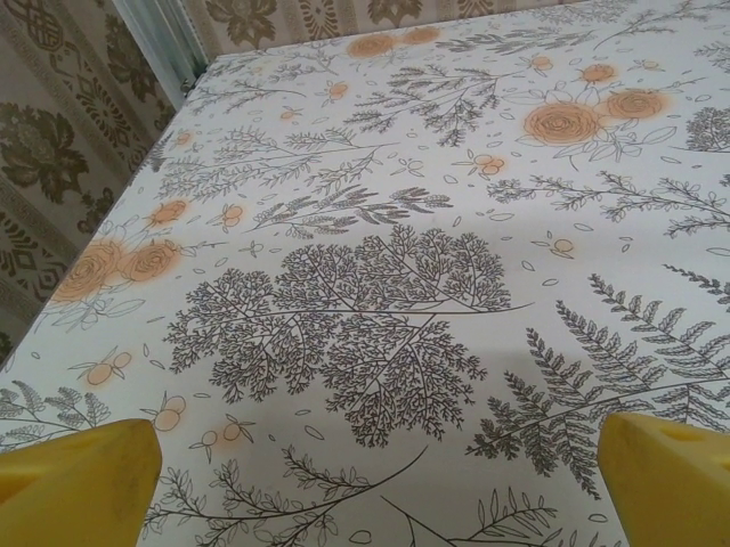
Which is further into the scene, the spot at pixel x=288, y=334 or the spot at pixel x=564, y=451?
the spot at pixel x=288, y=334
How far is the spot at pixel x=372, y=174 from where the picture was taken?
10.0 in
How far apart are the spot at pixel x=690, y=329 and the spot at pixel x=21, y=402 in real space, point to point?
11.1 in
What's the depth of the spot at pixel x=690, y=329 in this frame?
6.3 in
If you stretched a string from the spot at pixel x=288, y=334 straight to the spot at pixel x=453, y=421, how long would it be?
3.1 in
If I'm looking through this camera, how far away is the spot at pixel x=21, y=402?
7.9 in
Find the distance between the spot at pixel x=121, y=331 and the camera.
8.5 in
How far does the camera sit from the spot at pixel x=453, y=421?
6.2 in
